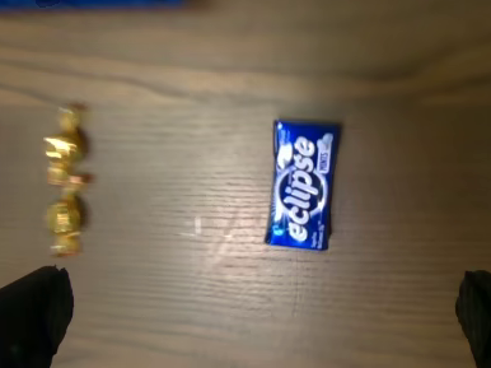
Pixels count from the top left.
The lateral correction needed for the blue mint pack seen at x=305, y=140 is to the right.
Counting only the direction the gripper points, the blue mint pack seen at x=305, y=140 is ahead of the jaw tips by 5.7 inches.
